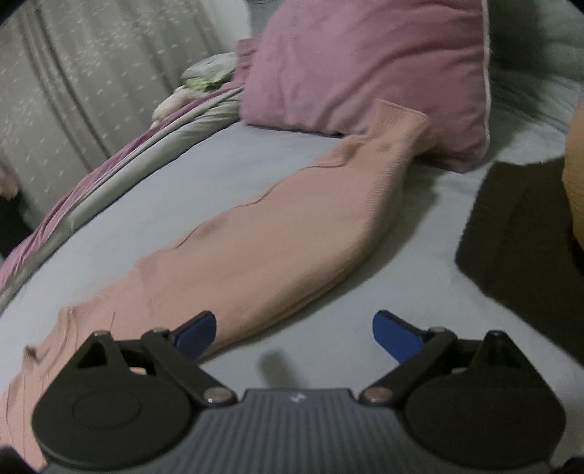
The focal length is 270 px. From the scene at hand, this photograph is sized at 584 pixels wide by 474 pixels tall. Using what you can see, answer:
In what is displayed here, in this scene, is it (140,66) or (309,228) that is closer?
(309,228)

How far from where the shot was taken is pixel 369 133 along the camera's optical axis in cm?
24.9

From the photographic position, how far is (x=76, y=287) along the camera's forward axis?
385mm

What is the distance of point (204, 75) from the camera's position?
1360 millimetres

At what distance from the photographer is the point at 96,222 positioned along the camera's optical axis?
0.644 meters

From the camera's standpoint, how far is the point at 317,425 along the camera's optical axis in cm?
4.6

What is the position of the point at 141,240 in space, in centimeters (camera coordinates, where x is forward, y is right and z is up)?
(39.3, -25.4, 1.8)

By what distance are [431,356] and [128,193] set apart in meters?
0.843

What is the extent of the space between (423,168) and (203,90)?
1523mm

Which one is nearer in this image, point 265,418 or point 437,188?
point 265,418

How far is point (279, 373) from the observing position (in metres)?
0.160

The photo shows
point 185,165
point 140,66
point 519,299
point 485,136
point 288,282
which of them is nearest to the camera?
point 519,299

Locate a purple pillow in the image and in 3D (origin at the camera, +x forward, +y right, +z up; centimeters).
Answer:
(365, 62), at (23.6, 7.5, 20.5)

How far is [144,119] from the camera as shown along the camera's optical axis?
5.753 ft

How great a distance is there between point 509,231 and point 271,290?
0.156 metres

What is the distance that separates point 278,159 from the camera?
39.7 cm

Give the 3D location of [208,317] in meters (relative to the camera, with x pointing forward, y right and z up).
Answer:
(0.120, -0.041, -0.031)

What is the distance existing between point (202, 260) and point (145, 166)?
63.7 cm
